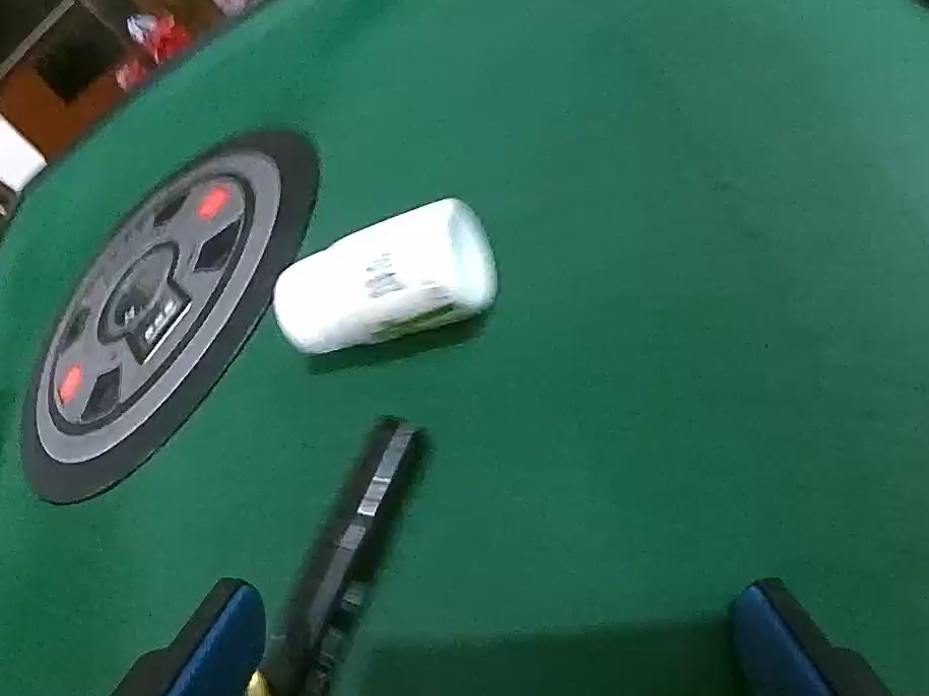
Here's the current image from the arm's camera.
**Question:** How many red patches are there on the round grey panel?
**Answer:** There are two red patches on the panel.

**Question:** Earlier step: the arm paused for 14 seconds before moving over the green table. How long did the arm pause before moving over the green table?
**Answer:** 14 seconds

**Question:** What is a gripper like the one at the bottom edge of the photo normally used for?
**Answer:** Grasping and holding objects

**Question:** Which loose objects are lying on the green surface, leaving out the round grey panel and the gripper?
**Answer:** A white bottle and a dark pen-like object

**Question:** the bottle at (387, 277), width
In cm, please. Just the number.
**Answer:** 3.1

